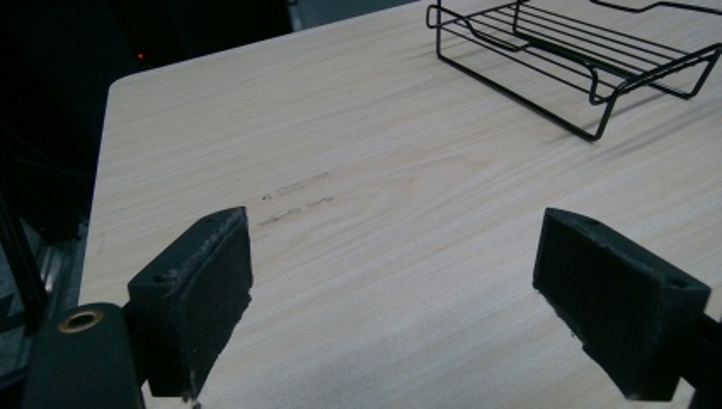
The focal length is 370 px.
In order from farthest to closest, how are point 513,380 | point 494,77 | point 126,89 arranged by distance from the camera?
point 126,89 > point 494,77 > point 513,380

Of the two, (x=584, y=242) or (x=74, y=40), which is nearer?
(x=584, y=242)

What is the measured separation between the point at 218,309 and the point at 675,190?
278mm

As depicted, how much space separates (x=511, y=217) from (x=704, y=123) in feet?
0.600

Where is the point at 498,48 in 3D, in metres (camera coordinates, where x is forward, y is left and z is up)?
(0.403, -0.150, 0.171)

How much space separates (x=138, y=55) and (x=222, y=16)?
1.013ft

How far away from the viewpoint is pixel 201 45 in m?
1.257

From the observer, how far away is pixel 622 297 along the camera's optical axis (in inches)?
2.87

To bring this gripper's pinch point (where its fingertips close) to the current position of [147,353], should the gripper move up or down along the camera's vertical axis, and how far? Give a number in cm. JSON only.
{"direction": "down", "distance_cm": 2.0}

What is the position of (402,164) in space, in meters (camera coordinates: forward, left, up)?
(0.280, -0.031, 0.031)

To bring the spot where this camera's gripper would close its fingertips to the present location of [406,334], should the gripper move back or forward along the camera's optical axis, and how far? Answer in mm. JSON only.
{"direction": "forward", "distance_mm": 72}

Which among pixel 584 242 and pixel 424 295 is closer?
pixel 584 242

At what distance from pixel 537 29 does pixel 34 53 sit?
139.9 cm

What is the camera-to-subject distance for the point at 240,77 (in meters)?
0.420

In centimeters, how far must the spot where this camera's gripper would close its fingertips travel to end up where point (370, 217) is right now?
13.1

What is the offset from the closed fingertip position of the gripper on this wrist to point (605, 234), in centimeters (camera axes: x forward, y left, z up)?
(-3.1, -4.5, 0.1)

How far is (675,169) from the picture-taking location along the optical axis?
245 millimetres

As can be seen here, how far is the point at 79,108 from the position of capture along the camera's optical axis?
1.234 m

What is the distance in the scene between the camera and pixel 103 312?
0.207 feet

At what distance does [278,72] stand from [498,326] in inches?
13.99

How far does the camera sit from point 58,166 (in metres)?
1.267

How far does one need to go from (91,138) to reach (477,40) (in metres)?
1.408

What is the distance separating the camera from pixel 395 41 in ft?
1.458

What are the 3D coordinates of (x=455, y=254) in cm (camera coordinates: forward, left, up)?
(21.6, -5.5, -2.9)

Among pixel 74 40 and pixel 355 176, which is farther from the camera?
pixel 74 40

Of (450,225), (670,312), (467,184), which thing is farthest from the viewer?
(467,184)

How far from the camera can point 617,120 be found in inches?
11.39
